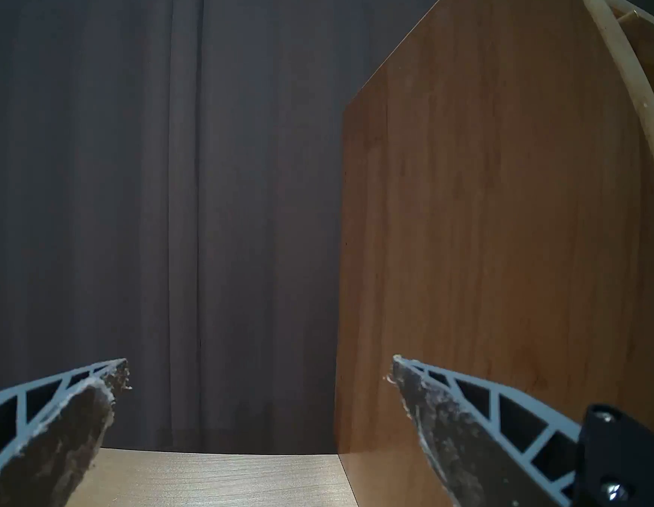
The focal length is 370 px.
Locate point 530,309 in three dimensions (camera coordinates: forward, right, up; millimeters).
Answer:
(136, 76, -20)

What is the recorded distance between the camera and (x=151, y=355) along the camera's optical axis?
866 mm

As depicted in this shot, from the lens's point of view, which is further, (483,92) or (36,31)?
(36,31)

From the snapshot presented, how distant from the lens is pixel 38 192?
801 mm

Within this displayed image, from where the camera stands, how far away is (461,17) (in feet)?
0.563

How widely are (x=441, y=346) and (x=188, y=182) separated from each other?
81.8cm

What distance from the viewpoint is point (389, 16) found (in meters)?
0.993

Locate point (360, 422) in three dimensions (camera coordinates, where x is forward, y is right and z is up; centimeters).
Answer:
(33.1, 3.4, -15.4)

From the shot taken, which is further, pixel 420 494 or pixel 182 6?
pixel 182 6

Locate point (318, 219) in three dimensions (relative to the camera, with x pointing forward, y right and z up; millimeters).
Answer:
(957, -16, 88)

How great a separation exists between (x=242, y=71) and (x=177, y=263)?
526mm

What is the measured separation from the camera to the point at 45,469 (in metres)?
0.057

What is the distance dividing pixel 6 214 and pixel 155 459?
2.770ft

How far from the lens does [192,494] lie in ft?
1.033

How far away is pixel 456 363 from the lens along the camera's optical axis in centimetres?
18.1

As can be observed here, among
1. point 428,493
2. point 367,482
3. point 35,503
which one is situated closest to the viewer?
point 35,503

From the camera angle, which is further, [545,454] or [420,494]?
[420,494]

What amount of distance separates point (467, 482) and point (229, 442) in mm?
997

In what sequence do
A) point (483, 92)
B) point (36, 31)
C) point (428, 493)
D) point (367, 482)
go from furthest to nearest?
point (36, 31) > point (367, 482) > point (428, 493) > point (483, 92)

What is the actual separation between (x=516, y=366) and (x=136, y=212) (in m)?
0.908

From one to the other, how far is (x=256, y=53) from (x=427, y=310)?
927 mm

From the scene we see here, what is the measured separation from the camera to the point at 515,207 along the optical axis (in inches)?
5.73

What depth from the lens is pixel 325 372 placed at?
37.63 inches
